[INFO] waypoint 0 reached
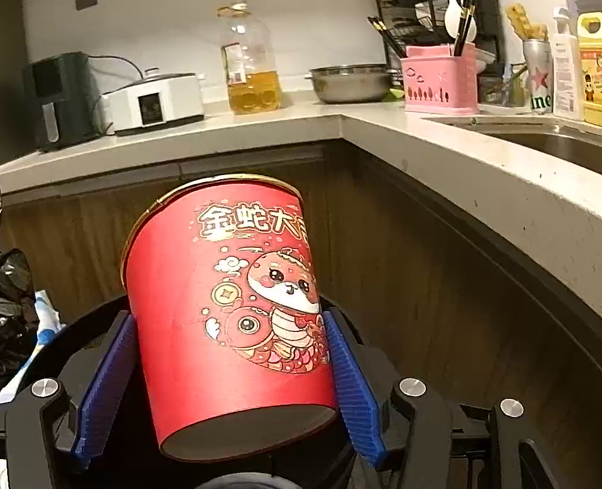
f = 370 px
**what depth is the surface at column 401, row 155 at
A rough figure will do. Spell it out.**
Forty-two centimetres

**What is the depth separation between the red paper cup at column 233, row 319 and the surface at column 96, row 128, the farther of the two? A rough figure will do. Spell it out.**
Ninety centimetres

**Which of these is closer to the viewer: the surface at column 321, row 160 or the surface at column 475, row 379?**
The surface at column 475, row 379

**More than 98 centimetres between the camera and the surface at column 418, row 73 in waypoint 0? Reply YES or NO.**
NO

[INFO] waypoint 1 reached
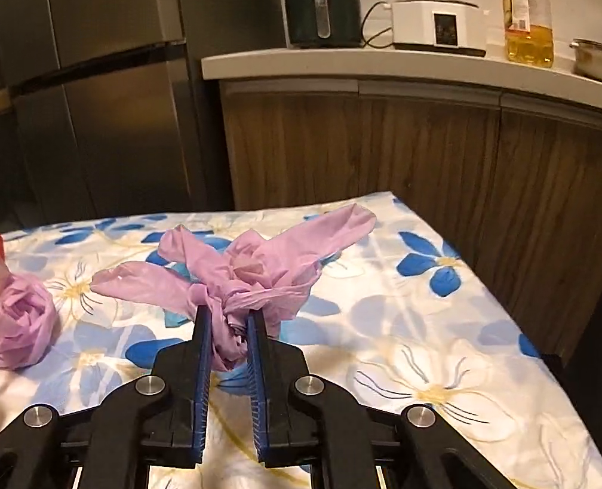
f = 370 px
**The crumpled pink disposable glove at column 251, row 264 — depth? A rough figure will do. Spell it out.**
Fourteen centimetres

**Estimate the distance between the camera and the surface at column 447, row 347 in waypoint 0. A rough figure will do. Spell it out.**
Forty centimetres

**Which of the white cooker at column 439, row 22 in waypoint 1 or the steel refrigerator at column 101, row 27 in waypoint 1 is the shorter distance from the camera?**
The steel refrigerator

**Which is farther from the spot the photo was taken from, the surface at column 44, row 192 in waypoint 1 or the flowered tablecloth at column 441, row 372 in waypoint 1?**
The surface at column 44, row 192 in waypoint 1

